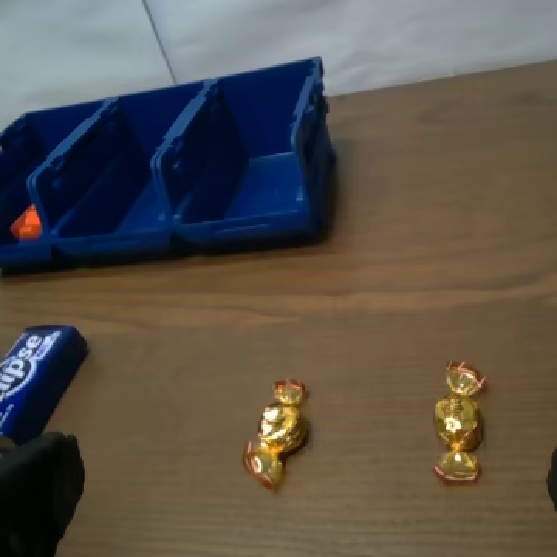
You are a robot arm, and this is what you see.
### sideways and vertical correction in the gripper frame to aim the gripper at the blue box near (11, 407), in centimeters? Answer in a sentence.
The in-plane displacement from the gripper axis to the blue box near (11, 407) amounts to 17.1 cm to the left and 11.6 cm down.

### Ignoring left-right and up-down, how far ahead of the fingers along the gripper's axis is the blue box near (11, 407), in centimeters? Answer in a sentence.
The gripper's remaining advance to be level with the blue box near (11, 407) is 13.3 cm.

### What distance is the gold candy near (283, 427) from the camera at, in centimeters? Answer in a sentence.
Looking through the camera, the gold candy near (283, 427) is about 24.2 cm away.

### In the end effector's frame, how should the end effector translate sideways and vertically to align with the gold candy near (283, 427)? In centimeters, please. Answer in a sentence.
Aligning the claw with the gold candy near (283, 427) in gripper coordinates takes 2.0 cm to the left and 10.1 cm down.

